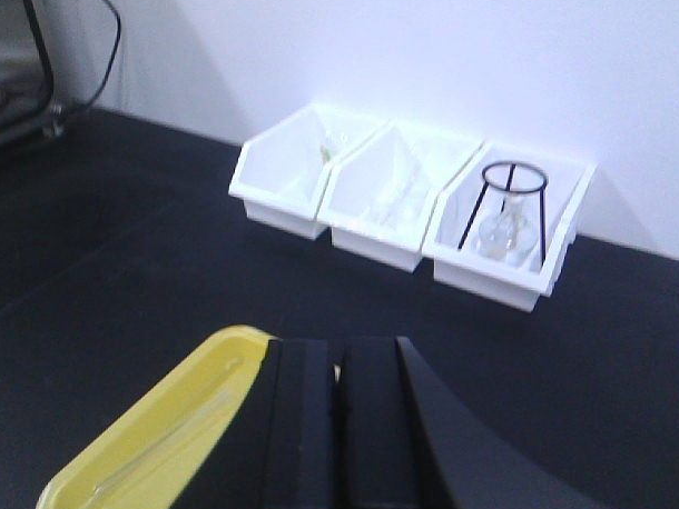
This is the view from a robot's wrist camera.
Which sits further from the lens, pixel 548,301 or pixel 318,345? Pixel 548,301 is the more distant one.
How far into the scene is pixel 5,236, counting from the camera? Somewhere near 83.7 cm.
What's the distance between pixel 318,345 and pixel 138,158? That's roughly 102.2 cm.
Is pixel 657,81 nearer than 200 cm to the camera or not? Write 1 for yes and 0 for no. 1
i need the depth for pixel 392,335 The depth is 65.6 cm.
